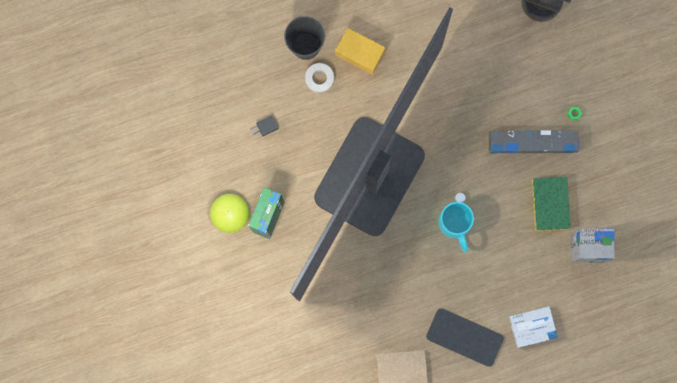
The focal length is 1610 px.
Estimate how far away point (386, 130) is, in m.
3.049
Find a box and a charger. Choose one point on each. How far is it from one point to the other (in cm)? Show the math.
Box: at (534, 141), depth: about 343.2 cm
Charger: at (266, 126), depth: about 345.8 cm
Difference in the image plane: about 57.3 cm
Depth difference = 345.8 - 343.2 = 2.6 cm
Total distance = sqrt(difference in the image plane^2 + depth difference^2) = sqrt(57.3^2 + 2.6^2) = 57.4 cm
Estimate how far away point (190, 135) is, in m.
3.475
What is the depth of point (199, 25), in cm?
350.1
